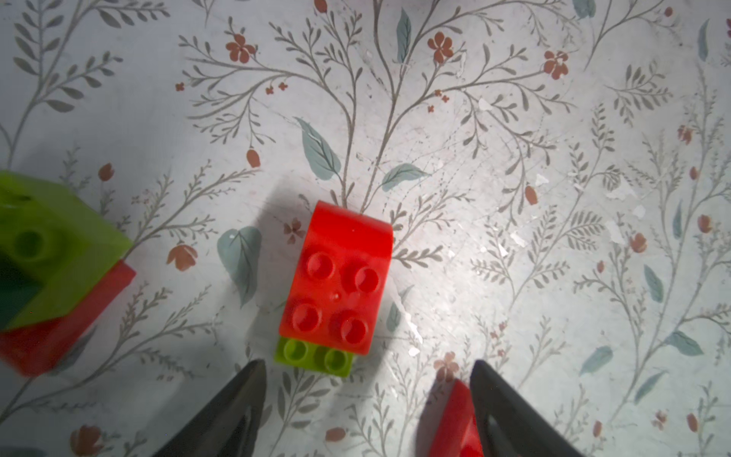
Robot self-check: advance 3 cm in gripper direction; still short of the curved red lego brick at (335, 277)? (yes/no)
No
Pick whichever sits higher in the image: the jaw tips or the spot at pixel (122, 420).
The jaw tips
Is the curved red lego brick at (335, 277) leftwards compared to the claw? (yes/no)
Yes
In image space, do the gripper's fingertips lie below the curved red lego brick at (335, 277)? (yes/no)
Yes
